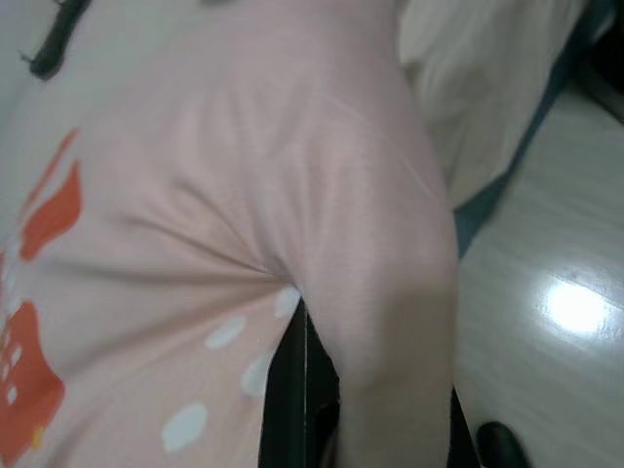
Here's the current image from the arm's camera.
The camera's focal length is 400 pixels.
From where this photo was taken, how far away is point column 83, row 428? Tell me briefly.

122 millimetres from the camera.

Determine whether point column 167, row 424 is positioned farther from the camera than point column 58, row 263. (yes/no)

No.

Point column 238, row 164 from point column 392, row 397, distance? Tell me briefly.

roughly 75 millimetres

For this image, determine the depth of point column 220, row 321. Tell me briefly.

Estimated at 115 millimetres.

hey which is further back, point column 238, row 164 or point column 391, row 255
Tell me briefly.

Point column 238, row 164, by depth.

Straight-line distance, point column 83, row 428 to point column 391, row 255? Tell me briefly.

Roughly 115 millimetres in a straight line.

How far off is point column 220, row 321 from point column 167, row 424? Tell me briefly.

approx 30 millimetres

